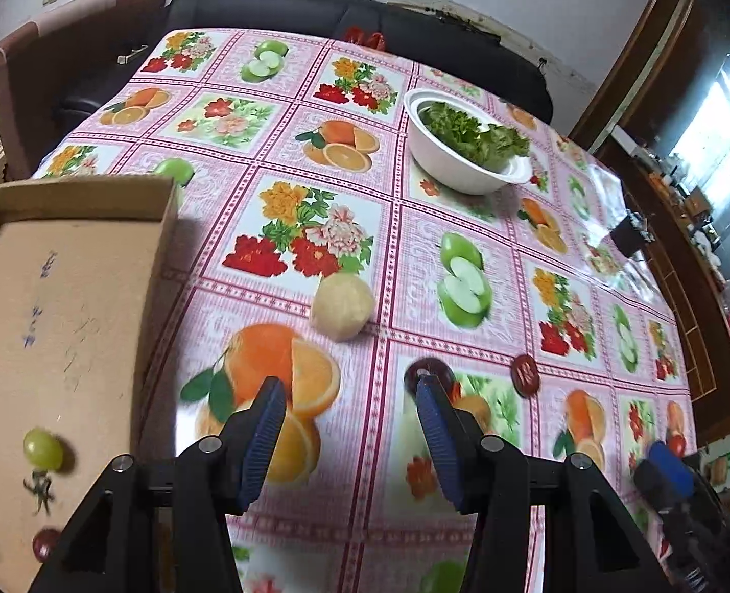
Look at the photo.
Please tell me the depth of the surface at (x=148, y=405) as seen from the camera. In centimeters, please. A rough figure will do. 13 cm
Ranking the surface at (x=202, y=464) and the surface at (x=246, y=67) by distance from the camera, which comes out farther? the surface at (x=246, y=67)
What's the camera's distance to the surface at (x=268, y=191) (centimeters)? A rough figure will do. 22 cm
Please tell me the depth of the surface at (x=381, y=52) as seen from the camera. In centimeters, please. A rough figure will do. 35 cm
What's the camera's distance to the surface at (x=203, y=334) (centimeters)? A rough figure will do. 16 cm
Estimate the distance that separates the surface at (x=268, y=191) and the surface at (x=203, y=334). In centimeters, please. A rough figure will do. 12 cm
What is the distance between the camera and the surface at (x=529, y=84) (centimeters)? A rough figure will do. 105 cm
